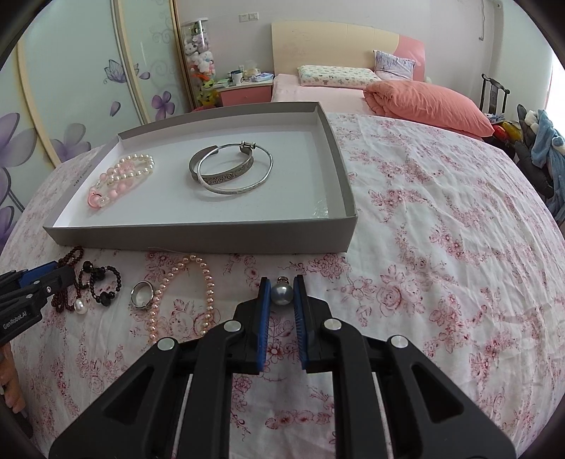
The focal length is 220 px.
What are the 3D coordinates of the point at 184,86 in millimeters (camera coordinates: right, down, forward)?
(-964, -1405, 1651)

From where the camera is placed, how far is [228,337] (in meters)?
0.070

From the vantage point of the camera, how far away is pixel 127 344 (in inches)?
4.06

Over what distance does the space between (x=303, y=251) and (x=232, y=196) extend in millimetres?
84

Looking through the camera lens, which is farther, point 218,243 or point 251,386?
point 218,243

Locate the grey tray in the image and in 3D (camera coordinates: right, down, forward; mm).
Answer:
(212, 242), at (-44, 8, 133)

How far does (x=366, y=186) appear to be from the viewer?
18.5cm

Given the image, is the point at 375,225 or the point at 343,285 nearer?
the point at 343,285

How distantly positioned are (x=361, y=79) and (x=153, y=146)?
5.387 feet

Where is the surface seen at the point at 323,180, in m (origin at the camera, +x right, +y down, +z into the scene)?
(0.037, -0.043, 0.188)

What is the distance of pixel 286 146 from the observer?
230 millimetres

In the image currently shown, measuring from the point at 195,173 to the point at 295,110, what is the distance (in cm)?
15.5

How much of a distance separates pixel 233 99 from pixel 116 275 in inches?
74.62

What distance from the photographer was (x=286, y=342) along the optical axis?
10.8cm

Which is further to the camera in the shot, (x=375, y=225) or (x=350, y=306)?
(x=375, y=225)

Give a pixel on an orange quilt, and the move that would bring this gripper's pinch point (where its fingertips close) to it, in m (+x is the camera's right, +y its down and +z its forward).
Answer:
[430,102], offset (0.719, -0.648, 0.607)

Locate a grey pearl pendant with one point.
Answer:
[281, 294]

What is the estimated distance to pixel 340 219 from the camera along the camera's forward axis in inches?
4.53

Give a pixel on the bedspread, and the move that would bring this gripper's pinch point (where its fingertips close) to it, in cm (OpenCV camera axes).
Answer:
(441, 247), offset (12.4, -2.2, 0.8)

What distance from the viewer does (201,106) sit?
174.2cm

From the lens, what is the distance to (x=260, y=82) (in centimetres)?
152.1
